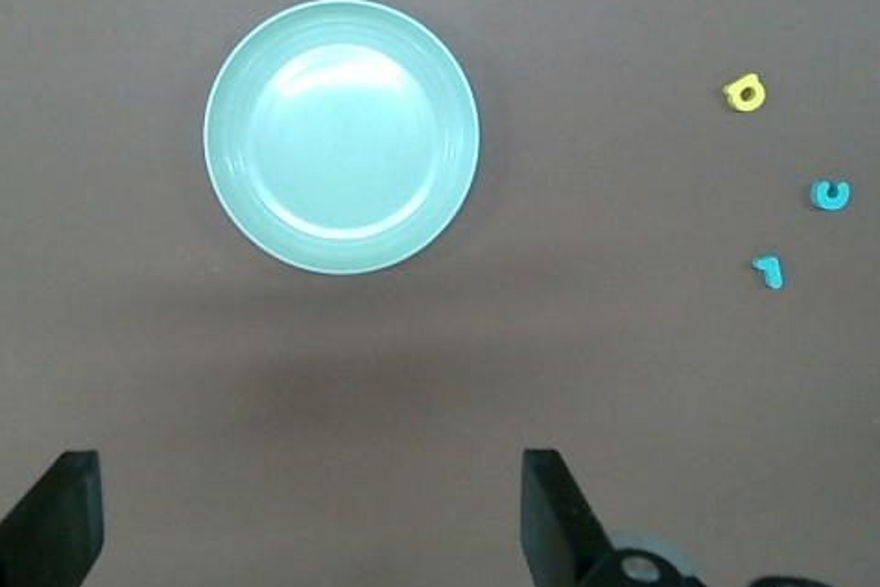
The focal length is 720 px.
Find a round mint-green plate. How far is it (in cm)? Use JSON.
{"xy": [340, 135], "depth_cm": 53.1}
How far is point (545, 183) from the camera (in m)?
0.539
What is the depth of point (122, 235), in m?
0.544
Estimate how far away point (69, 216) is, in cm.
54.3
